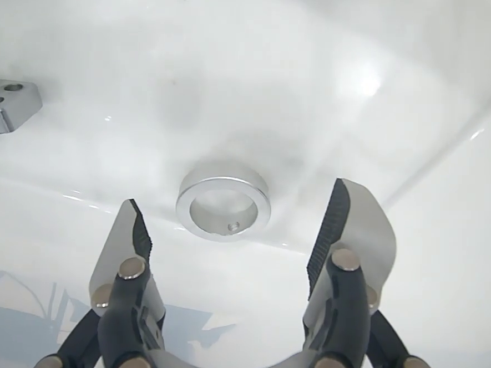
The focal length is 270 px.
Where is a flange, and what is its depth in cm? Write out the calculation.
Pixel: (222, 201)
Endpoints: (177, 201), (269, 201)
Size in pixels = 269 − 177 = 92 px
Actual size ≈ 5.3 cm
Depth = focal length × actual size / size in pixels = 270 × 5.3 / 92 = 15.6 cm
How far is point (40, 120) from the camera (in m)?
0.13
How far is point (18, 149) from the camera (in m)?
0.14
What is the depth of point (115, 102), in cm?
12.2
